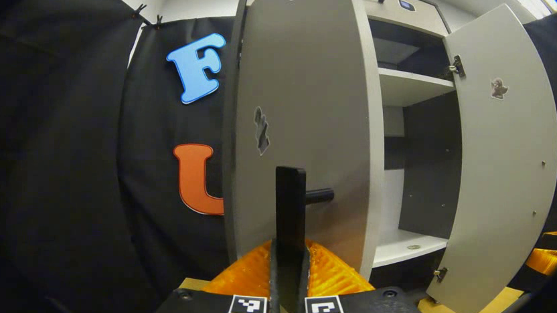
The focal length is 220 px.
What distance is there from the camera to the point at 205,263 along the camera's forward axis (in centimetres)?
72.6

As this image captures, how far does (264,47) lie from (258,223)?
237 millimetres

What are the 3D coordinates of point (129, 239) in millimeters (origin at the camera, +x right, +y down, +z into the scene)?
(-568, 359, 608)

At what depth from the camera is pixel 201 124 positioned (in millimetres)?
737

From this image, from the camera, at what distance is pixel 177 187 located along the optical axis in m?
0.71

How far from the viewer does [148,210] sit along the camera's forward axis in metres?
0.68

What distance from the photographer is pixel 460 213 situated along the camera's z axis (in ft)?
1.10

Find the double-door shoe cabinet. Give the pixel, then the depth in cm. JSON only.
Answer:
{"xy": [402, 13], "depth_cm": 31.4}

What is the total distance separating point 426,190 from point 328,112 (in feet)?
1.78

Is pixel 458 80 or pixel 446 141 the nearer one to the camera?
pixel 458 80

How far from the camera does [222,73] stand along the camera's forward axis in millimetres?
748

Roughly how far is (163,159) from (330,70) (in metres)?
0.73

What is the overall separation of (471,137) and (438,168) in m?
0.16

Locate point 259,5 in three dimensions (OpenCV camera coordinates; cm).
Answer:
(-3.6, -27.2, 25.9)

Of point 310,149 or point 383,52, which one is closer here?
point 310,149

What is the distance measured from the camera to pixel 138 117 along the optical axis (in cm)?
67.6

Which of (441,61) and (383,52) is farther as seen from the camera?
(383,52)

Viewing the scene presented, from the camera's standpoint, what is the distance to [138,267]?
602 mm
